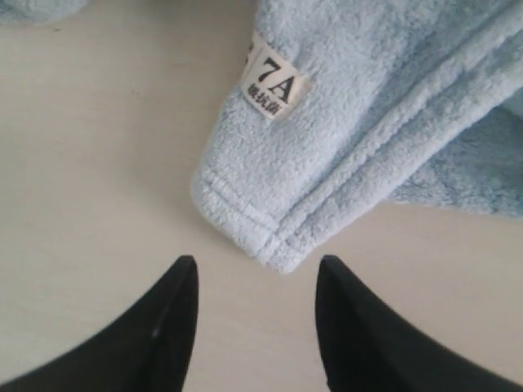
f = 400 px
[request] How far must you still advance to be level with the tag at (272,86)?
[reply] roughly 5 cm
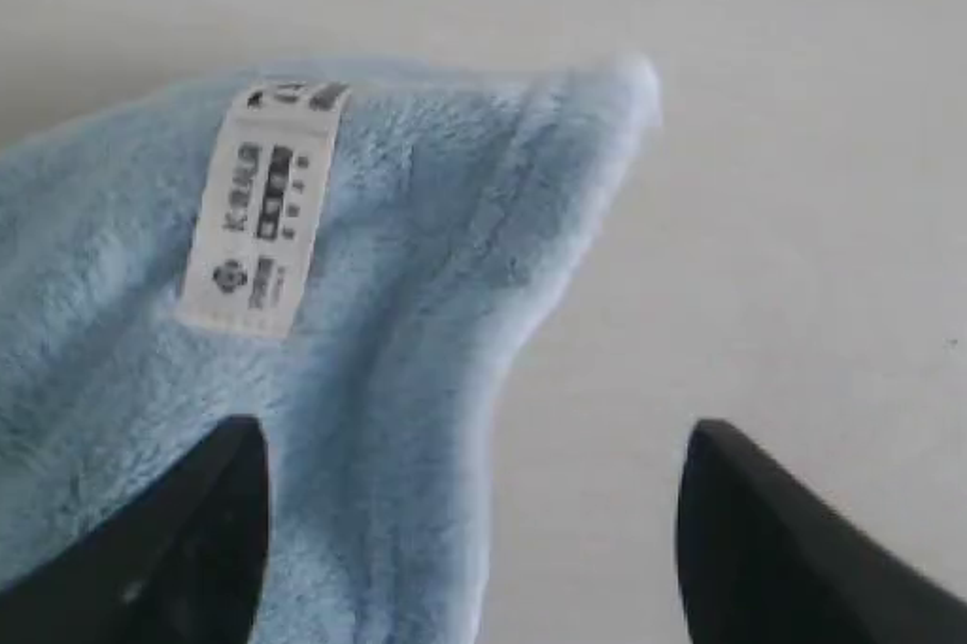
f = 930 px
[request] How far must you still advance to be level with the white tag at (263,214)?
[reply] roughly 9 cm
